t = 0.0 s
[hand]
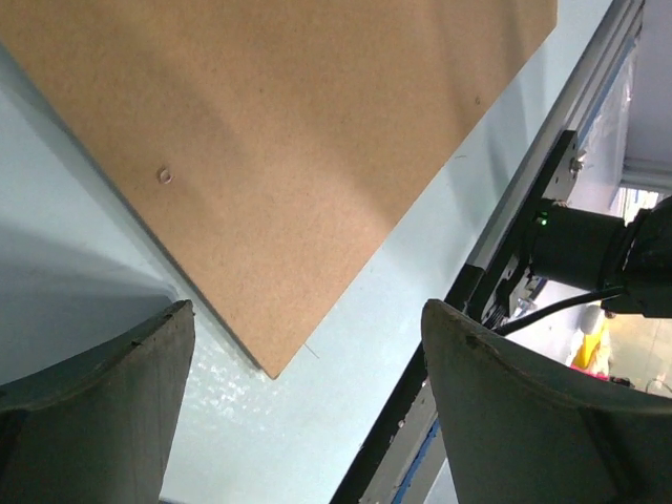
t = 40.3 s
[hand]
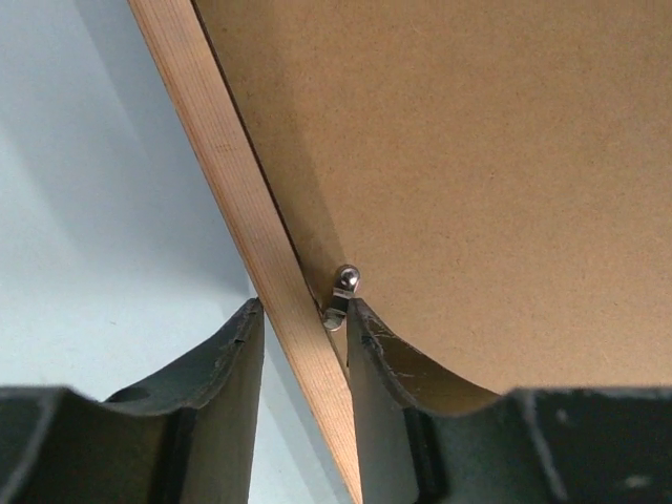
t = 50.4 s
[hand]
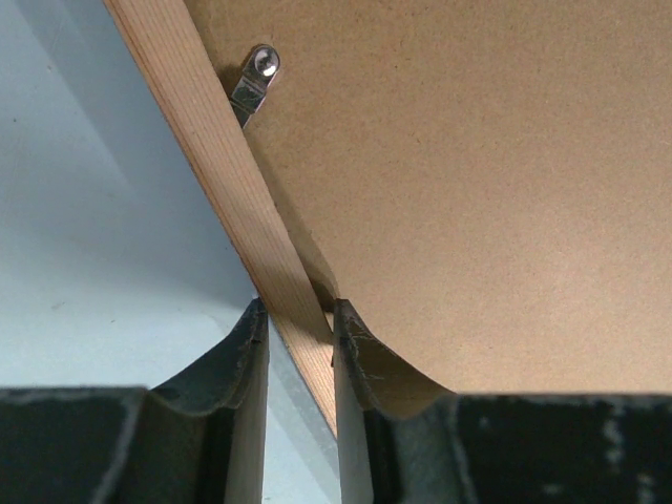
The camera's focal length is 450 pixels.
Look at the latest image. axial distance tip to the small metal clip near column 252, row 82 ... 2.6 centimeters
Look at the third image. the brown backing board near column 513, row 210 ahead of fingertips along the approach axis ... 3.4 centimeters
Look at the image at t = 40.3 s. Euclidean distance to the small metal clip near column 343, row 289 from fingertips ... 1.5 centimeters
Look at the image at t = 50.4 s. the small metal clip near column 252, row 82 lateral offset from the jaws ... 1.3 centimeters left
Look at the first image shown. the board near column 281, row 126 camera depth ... 15.8 centimeters
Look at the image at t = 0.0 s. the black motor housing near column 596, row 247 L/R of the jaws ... right
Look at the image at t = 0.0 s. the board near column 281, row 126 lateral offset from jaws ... 0.8 centimeters left
